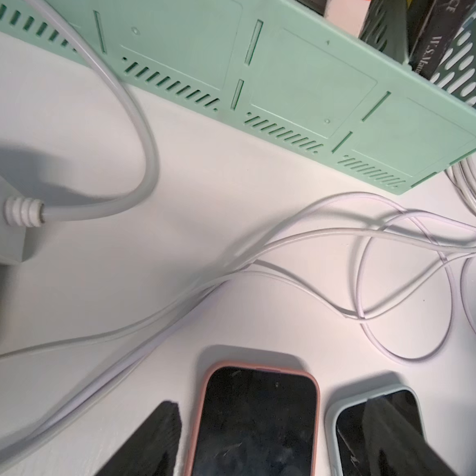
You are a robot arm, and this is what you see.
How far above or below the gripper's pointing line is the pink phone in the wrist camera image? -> 0.065 metres down
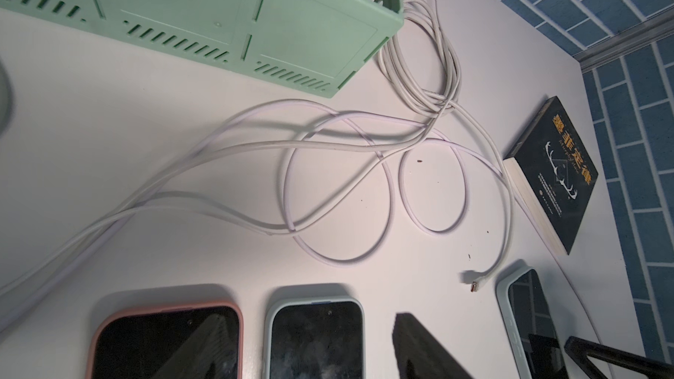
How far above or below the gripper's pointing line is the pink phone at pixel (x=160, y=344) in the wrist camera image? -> 0.048 metres down
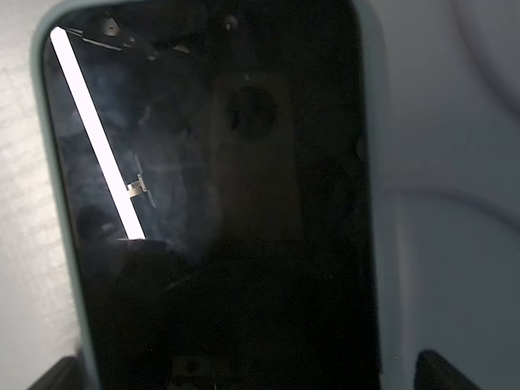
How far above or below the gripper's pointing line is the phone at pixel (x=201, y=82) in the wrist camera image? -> 0.068 metres up
